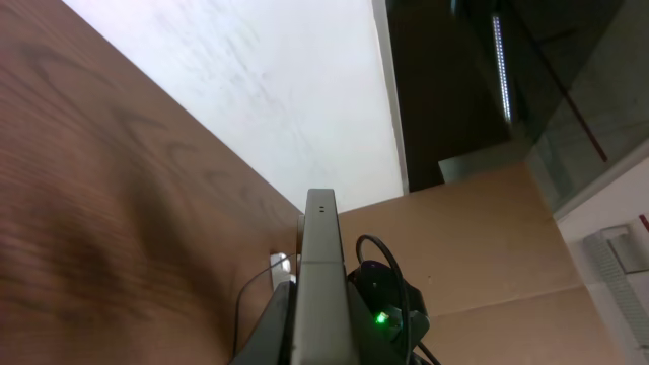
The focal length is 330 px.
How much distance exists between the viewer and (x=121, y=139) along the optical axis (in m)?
0.42

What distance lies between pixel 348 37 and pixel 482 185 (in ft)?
2.58

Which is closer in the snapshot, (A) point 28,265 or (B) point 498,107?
(A) point 28,265

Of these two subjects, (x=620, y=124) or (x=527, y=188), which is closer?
(x=527, y=188)

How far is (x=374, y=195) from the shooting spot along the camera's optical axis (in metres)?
1.14

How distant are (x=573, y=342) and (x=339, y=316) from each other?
42.74 inches

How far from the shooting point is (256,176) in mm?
837

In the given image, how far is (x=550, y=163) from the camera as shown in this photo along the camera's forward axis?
7.122 feet

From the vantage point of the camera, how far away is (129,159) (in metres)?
0.42

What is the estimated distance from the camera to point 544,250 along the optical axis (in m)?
0.96

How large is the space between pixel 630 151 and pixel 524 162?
2.521ft

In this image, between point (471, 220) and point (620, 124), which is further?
point (620, 124)

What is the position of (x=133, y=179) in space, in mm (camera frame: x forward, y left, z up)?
(417, 247, 4)

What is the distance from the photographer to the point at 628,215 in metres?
2.27

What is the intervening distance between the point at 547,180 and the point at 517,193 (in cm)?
155.9

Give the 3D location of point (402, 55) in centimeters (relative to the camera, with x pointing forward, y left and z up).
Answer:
(65.5, -14.9, 25.5)

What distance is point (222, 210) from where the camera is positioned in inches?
24.46

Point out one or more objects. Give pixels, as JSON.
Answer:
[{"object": "phone", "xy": [321, 274]}]
